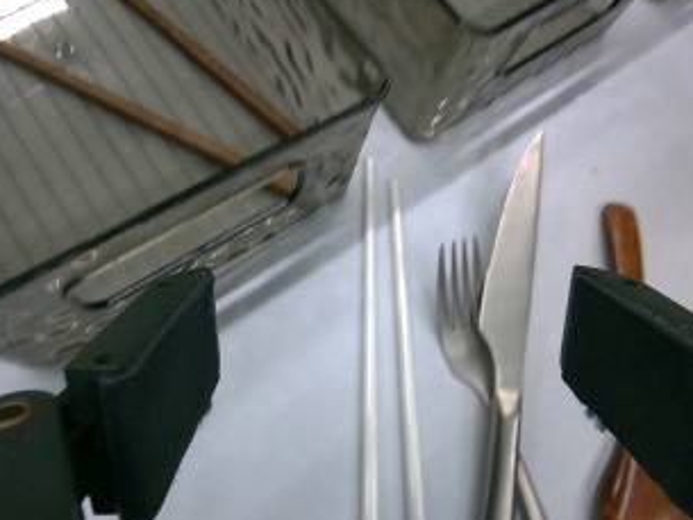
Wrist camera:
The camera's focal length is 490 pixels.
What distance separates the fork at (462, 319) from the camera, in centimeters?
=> Roughly 21.3 centimeters
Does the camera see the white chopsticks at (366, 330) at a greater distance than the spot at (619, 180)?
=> No
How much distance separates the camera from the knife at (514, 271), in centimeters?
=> Roughly 21.2 centimeters
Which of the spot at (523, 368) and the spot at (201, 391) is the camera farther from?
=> The spot at (523, 368)
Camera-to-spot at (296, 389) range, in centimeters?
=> Roughly 19.9 centimeters
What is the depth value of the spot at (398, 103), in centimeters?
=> Roughly 23.1 centimeters
